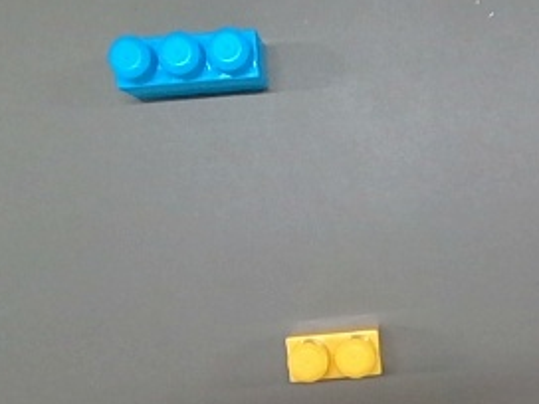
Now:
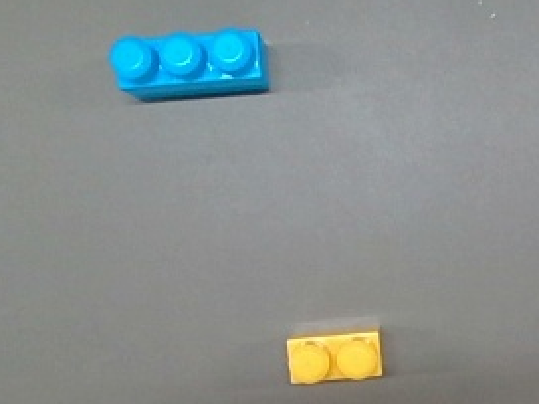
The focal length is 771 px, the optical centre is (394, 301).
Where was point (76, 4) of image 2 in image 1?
[75, 4]
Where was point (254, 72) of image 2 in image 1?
[253, 71]
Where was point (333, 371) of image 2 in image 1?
[332, 369]
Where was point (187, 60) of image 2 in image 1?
[185, 59]
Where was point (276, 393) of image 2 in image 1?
[275, 391]
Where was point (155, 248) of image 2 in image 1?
[154, 247]
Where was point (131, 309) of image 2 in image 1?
[131, 309]
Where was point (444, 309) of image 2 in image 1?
[443, 308]
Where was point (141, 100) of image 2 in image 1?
[140, 99]
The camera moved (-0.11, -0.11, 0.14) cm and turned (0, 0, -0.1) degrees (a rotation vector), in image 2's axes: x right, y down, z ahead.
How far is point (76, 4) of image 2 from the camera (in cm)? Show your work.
Match in image 1: (75, 4)
Lens distortion: small
Without the rotation = (75, 4) rotated by (0, 0, 0.1) degrees = (76, 3)
Parallax in y = 3 - 4 = -1 px, too small to triangulate
Depth by eye ~ 52.5 cm
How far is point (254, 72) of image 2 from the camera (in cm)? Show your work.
Match in image 1: (253, 71)
Lens distortion: small
Without the rotation = (253, 71) rotated by (0, 0, 0.1) degrees = (253, 71)
Parallax in x = 253 - 254 = -1 px, too small to triangulate
Depth by eye ~ 49.8 cm
